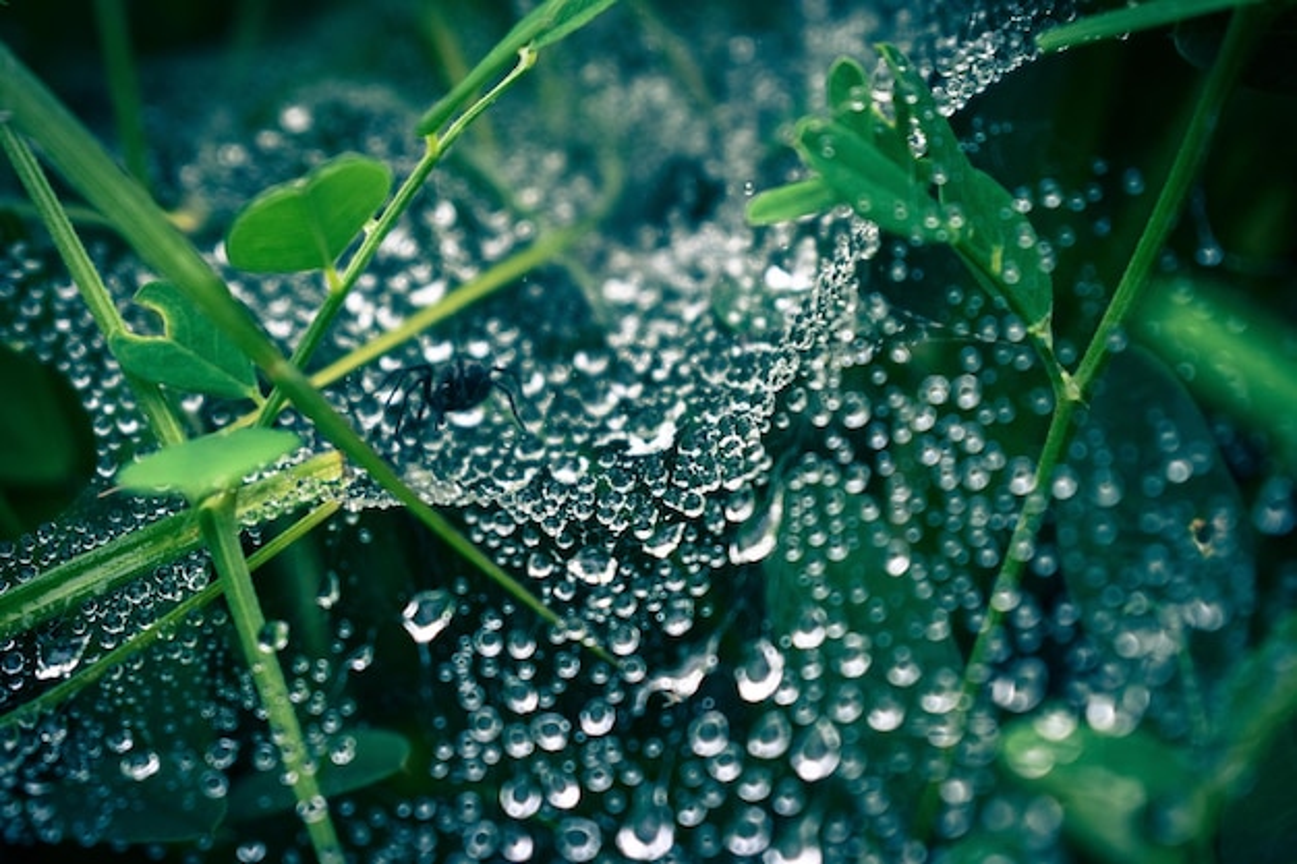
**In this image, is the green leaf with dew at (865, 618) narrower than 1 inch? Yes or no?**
Yes.

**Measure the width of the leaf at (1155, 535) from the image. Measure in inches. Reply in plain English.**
0.6 inches

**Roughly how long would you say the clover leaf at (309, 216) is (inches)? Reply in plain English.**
About 0.5 inches.

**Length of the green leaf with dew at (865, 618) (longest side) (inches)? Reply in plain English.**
Somewhere around 1.1 inches.

